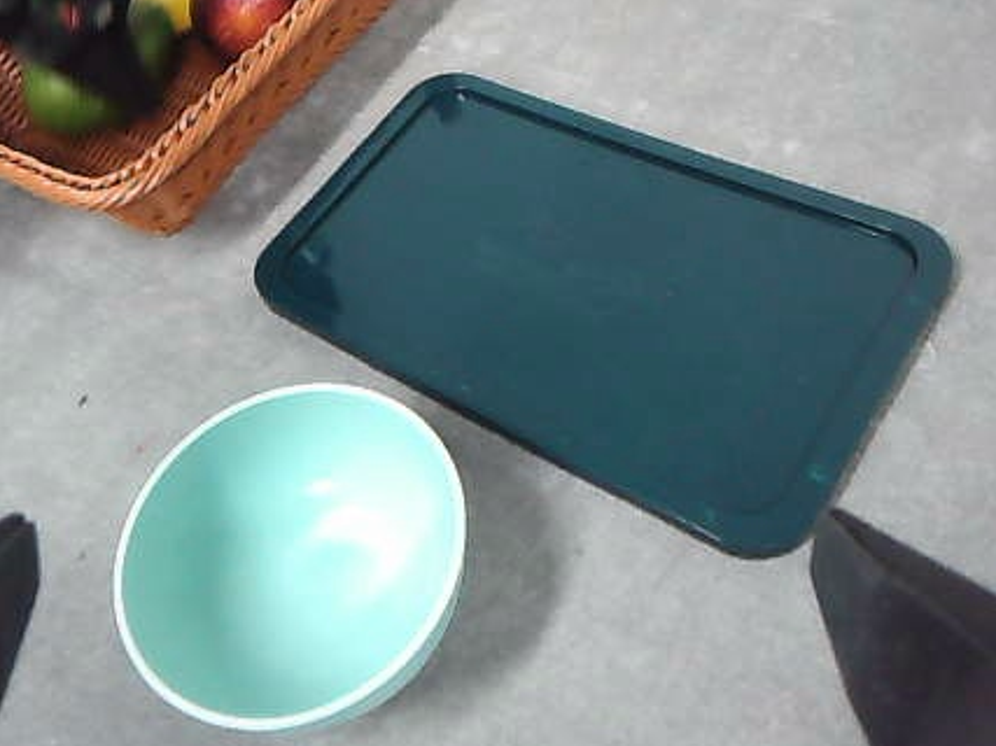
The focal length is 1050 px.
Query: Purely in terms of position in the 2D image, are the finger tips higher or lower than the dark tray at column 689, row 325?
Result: Lower
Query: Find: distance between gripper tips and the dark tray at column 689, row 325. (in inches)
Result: 12.5 in
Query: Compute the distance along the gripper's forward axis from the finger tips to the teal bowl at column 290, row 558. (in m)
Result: 0.230 m
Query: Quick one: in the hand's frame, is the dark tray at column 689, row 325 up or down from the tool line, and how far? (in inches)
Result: Down by 3.7 in
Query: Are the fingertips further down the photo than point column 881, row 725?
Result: No
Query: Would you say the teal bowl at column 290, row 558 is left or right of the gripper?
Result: Left
